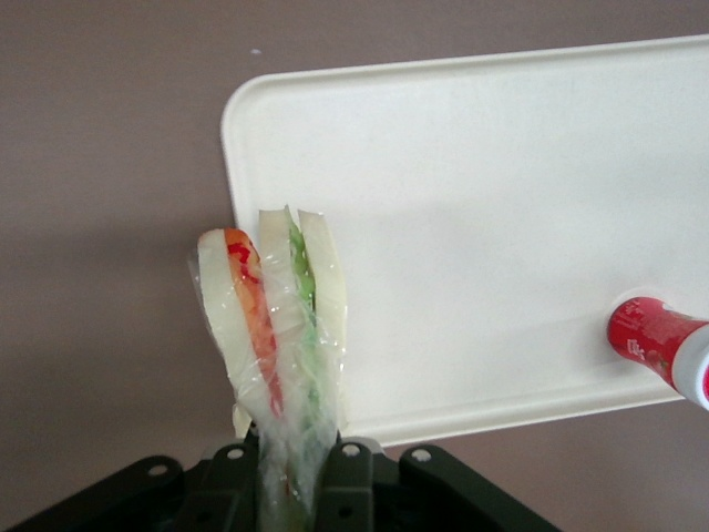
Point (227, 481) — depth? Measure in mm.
From where the picture was taken, point (227, 481) is about 102 millimetres away.
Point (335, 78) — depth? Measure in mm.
From where the picture was taken, point (335, 78) is about 280 millimetres away.
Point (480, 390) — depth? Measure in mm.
From where the picture was taken, point (480, 390) is about 343 millimetres away.
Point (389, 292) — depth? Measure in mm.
From where the picture was taken, point (389, 292) is about 316 millimetres away.
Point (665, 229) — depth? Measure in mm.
From where the picture was taken, point (665, 229) is about 327 millimetres away.
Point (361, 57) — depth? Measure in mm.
From where the picture was taken, point (361, 57) is about 279 millimetres away.
